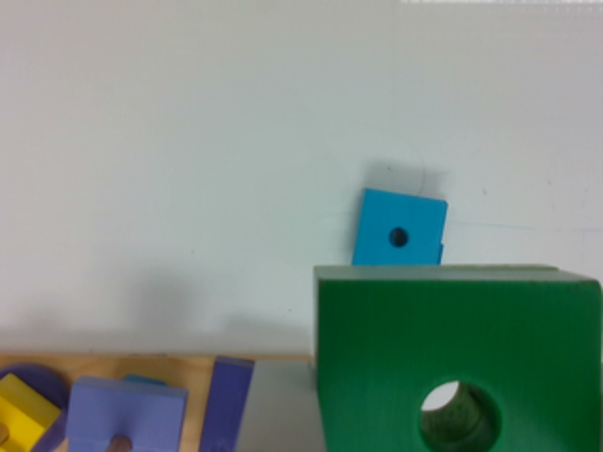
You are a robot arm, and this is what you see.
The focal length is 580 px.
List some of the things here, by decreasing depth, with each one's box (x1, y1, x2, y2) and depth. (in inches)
wooden board: [0, 354, 309, 452], 18.4 in
blue block with hole: [352, 188, 448, 266], 18.4 in
purple block: [200, 356, 254, 452], 17.8 in
purple block: [0, 363, 70, 452], 17.5 in
yellow block: [0, 373, 60, 452], 16.2 in
purple block: [66, 377, 188, 452], 15.6 in

